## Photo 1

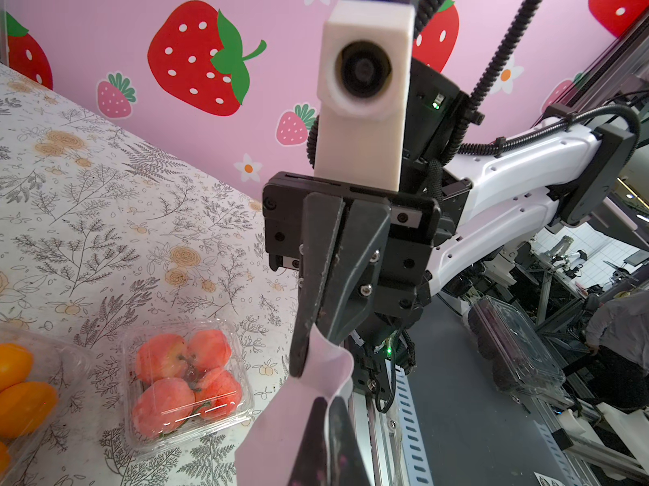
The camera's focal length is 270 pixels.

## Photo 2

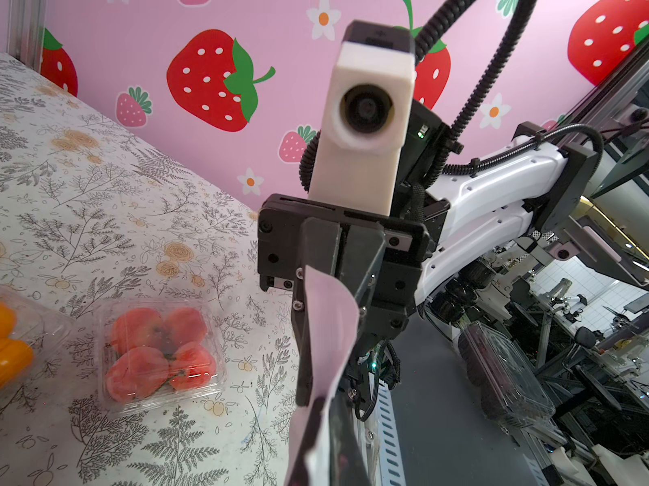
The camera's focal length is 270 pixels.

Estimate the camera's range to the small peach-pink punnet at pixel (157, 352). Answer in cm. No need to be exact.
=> about 24 cm
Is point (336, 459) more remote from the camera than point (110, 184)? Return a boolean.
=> false
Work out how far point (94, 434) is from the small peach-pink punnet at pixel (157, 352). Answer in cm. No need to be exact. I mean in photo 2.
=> about 6 cm
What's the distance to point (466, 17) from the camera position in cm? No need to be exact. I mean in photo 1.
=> about 46 cm
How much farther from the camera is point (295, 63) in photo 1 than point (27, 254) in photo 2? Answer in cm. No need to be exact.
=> 23 cm
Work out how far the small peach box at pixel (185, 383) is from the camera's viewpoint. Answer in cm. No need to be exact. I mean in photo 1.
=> about 23 cm
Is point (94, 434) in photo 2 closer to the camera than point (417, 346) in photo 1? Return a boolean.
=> true
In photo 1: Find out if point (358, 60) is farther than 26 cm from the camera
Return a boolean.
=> false
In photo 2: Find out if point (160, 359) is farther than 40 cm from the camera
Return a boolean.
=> false
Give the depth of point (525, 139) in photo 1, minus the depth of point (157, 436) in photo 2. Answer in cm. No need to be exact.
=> 6 cm
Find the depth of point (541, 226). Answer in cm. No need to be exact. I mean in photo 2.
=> about 36 cm
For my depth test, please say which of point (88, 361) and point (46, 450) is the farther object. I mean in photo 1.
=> point (88, 361)
